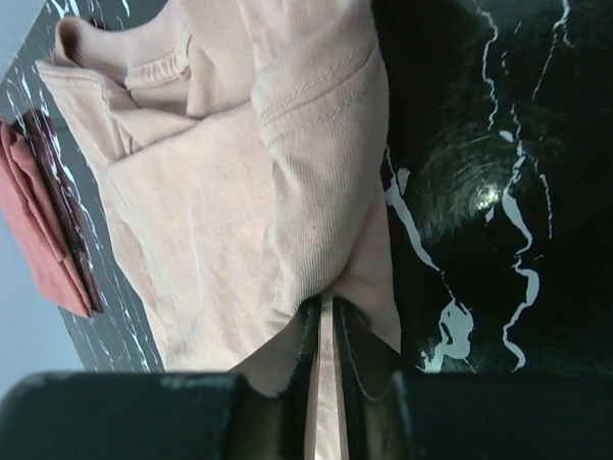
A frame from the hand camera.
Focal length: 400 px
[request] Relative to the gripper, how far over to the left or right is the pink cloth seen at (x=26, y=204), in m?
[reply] left 0.334 metres
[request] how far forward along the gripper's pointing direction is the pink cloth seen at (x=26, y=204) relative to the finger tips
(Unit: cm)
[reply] ~23.9 centimetres
